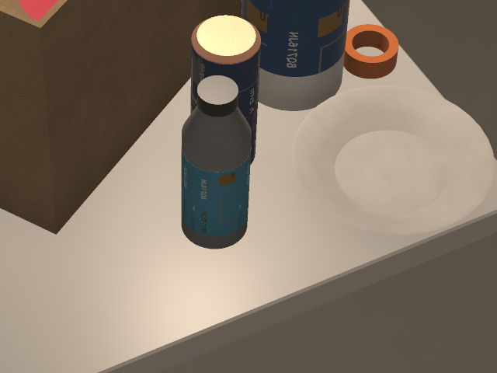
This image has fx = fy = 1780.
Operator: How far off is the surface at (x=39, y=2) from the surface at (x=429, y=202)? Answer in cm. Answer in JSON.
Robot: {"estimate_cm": 39}
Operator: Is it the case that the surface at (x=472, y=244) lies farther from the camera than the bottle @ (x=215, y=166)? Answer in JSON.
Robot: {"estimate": true}
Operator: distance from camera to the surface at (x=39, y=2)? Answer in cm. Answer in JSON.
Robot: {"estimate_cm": 154}
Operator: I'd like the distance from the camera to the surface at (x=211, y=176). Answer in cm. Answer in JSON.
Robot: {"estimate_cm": 132}
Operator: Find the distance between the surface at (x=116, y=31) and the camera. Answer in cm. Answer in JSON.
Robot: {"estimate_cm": 134}
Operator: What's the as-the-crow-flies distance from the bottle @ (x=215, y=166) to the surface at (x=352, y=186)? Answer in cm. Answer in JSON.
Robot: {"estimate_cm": 16}
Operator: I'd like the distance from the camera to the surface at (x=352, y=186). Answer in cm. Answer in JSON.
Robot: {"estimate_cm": 143}
